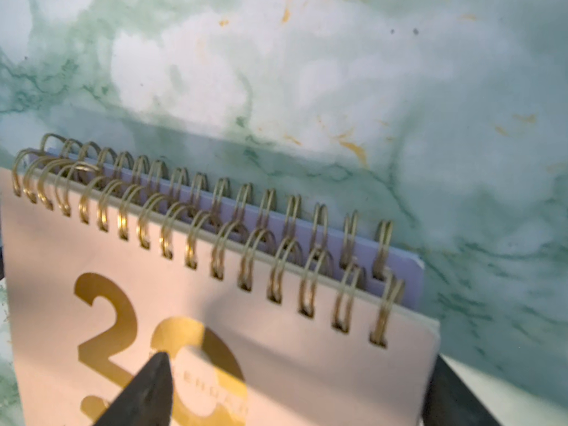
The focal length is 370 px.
Only counting the approach direction, the lavender calendar @ column 406, row 263 is forward of the fingertip plane by 1.5 cm.
The left/right displacement of the lavender calendar @ column 406, row 263 relative to the tool tip is 3.2 cm right.
According to the wrist camera, the lavender calendar @ column 406, row 263 sits relative to the claw's center line at 2.1 cm up.
